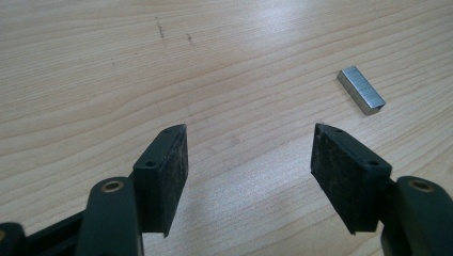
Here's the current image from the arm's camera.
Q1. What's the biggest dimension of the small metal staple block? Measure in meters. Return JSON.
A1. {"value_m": 0.038}

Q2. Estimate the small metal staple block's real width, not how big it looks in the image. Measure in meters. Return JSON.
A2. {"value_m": 0.014}

